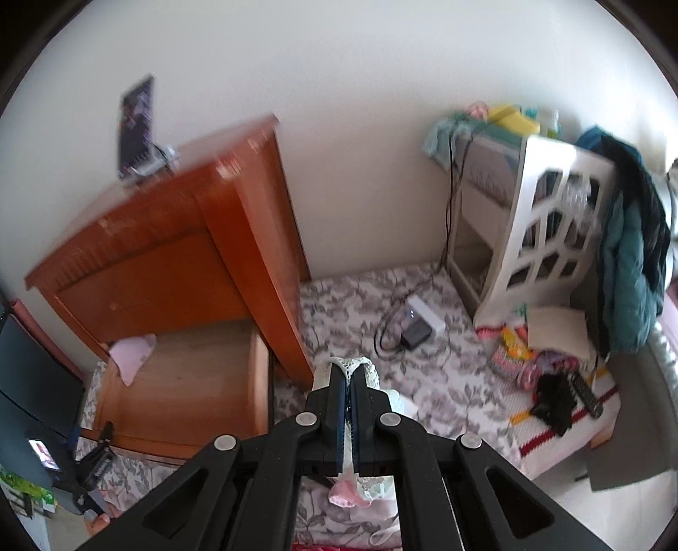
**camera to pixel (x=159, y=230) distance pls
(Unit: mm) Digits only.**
226

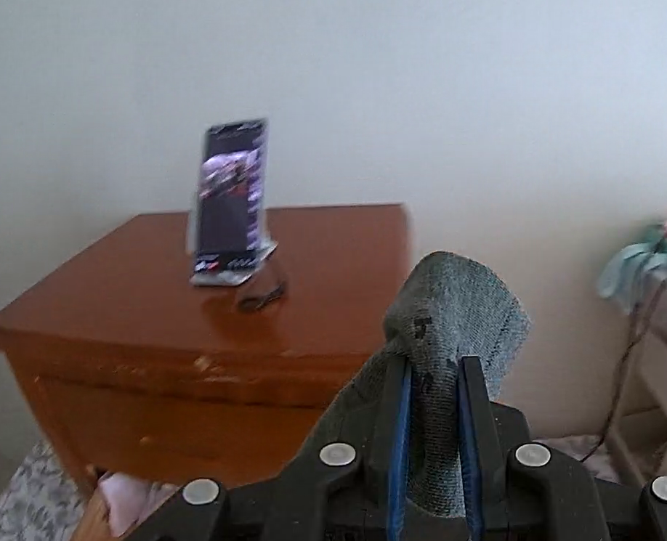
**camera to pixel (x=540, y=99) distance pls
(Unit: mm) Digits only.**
589

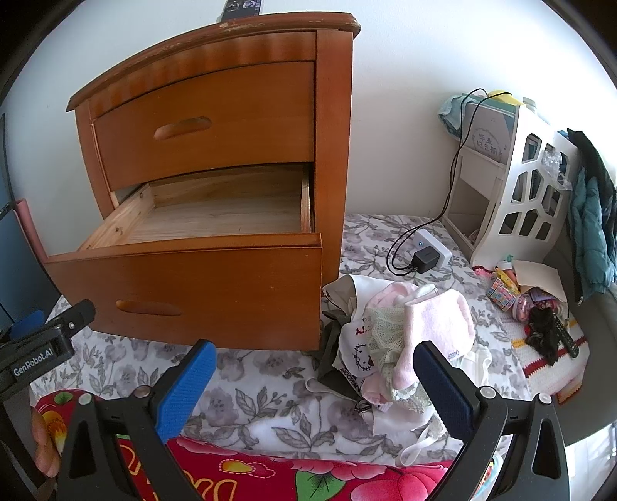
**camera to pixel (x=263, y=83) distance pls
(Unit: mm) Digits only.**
228

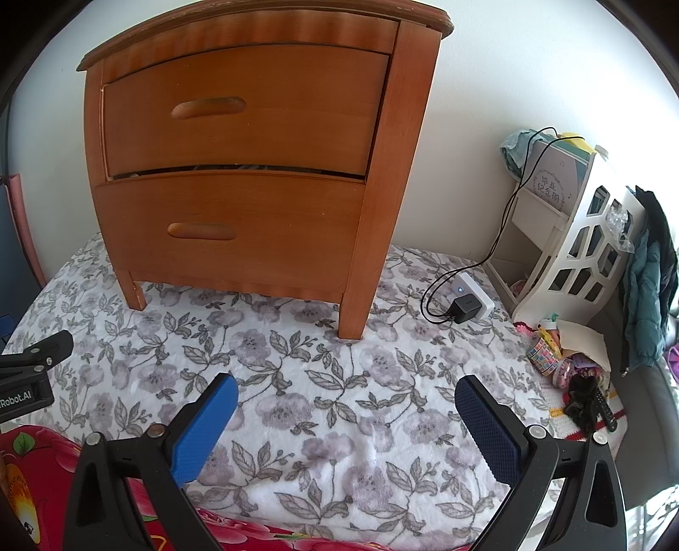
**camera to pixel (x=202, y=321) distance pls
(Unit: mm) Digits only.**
422

